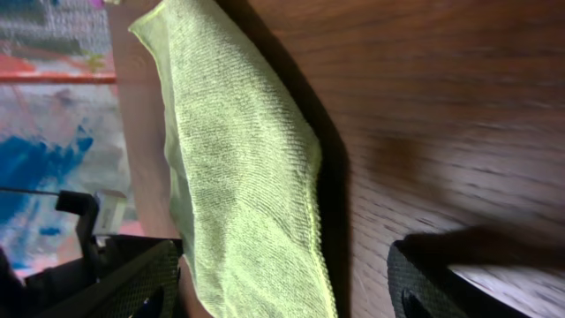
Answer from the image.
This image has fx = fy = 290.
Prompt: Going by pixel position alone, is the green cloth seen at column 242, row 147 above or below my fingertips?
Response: Above

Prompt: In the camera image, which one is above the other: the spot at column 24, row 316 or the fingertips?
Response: The fingertips

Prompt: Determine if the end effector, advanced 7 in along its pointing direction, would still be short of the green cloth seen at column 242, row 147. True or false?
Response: False

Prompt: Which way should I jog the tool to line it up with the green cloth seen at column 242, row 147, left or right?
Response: Left

